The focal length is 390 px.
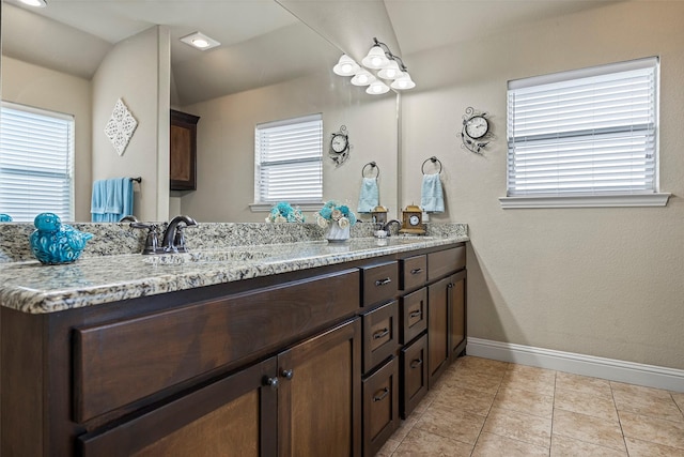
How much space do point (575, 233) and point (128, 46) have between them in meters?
2.64

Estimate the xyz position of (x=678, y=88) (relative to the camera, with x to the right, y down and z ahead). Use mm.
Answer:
(1948, -812, 2258)

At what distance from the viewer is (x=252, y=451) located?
0.94 meters

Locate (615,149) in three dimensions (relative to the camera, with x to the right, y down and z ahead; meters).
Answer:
(1.71, -0.49, 2.43)

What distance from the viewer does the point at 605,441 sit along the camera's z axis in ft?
5.75

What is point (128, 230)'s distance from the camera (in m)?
1.31

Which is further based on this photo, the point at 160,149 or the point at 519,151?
the point at 519,151

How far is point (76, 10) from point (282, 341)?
1.18 meters

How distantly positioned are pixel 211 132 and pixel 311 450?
1278mm

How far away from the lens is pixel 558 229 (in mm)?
2588

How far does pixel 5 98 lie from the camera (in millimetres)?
1062

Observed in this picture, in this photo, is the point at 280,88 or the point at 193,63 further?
the point at 280,88

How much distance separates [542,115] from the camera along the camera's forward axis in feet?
8.70

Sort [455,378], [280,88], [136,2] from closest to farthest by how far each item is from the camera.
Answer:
[136,2] < [280,88] < [455,378]

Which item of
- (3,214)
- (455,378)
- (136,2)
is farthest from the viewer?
(455,378)

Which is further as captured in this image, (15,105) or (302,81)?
(302,81)

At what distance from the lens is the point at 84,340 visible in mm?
614

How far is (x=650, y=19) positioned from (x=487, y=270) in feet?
5.92

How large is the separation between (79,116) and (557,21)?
2.82 meters

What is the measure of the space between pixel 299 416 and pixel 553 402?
1.68m

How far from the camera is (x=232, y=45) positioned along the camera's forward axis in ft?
5.67

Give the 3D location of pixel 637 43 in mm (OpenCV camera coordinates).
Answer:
(1789, -1119, 2357)

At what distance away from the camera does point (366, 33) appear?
277 centimetres
